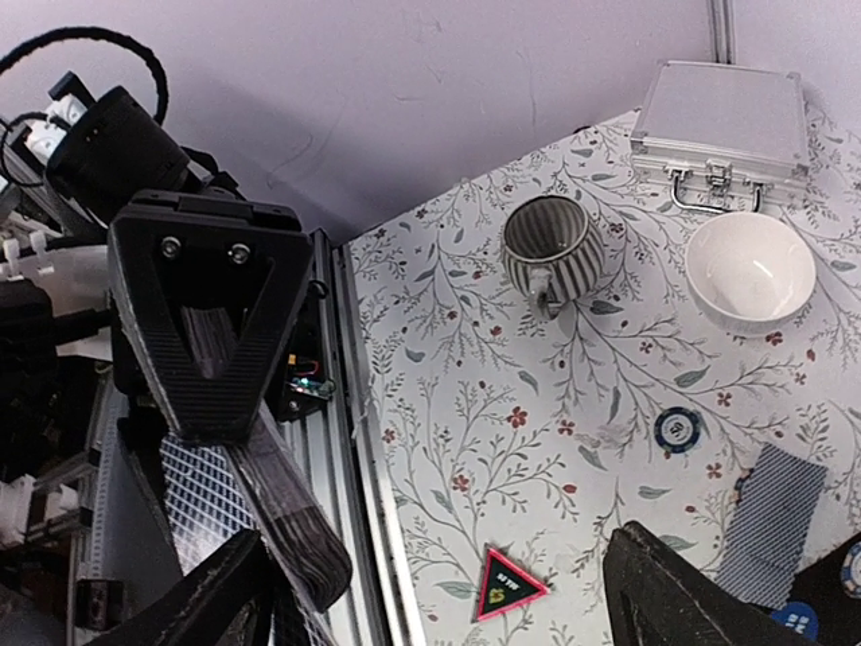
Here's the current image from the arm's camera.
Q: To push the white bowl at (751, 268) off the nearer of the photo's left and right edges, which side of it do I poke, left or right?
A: left
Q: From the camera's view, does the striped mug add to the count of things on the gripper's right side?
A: yes
